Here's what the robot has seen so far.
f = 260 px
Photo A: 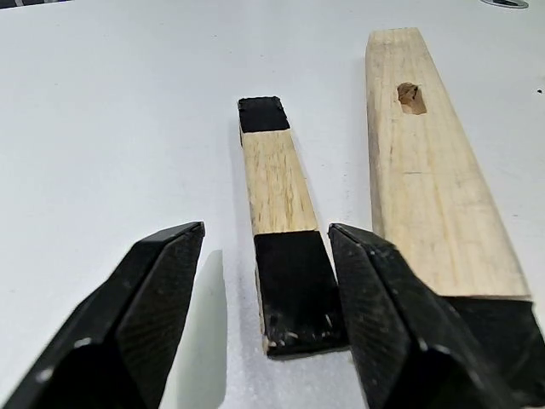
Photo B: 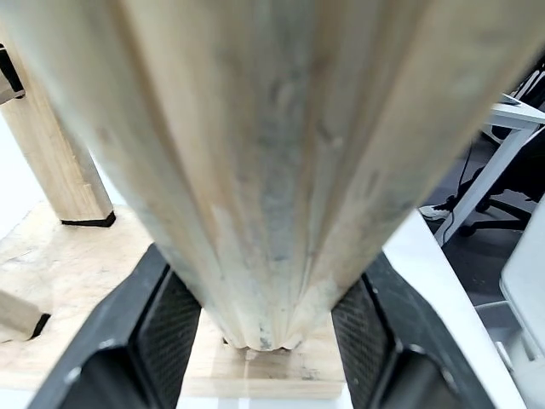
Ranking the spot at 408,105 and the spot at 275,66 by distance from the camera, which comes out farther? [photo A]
spot at 275,66

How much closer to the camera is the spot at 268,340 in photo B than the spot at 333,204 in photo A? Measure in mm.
31

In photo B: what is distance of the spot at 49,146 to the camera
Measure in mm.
171

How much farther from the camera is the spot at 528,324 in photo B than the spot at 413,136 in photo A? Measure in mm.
51

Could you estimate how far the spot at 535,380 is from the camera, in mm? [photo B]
167

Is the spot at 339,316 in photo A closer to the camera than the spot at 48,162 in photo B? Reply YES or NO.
YES

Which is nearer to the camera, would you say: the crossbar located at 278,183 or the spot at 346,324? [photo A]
spot at 346,324

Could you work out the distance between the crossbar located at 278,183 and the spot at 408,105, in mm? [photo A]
92

